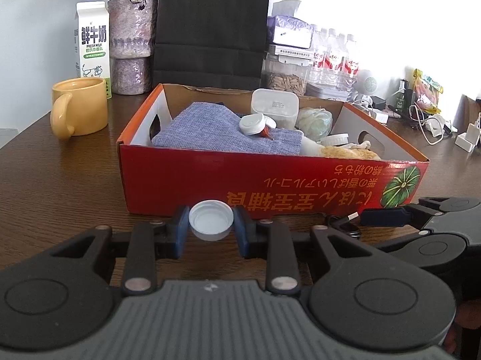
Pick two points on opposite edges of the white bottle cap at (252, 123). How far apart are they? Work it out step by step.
True span: about 2.9 cm
Endpoints: (239, 127), (266, 121)
Apparent span = sqrt((266 - 239)^2 + (127 - 121)^2) = 28 px
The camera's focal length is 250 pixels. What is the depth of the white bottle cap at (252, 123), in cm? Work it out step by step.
Distance from the camera = focal length * true span / apparent span = 250 * 2.9 / 28 = 25.9 cm
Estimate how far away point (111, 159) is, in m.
0.31
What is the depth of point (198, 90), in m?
0.39
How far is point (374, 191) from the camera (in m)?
0.22
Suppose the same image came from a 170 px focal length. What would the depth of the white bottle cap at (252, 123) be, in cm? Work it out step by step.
Distance from the camera = focal length * true span / apparent span = 170 * 2.9 / 28 = 17.6 cm
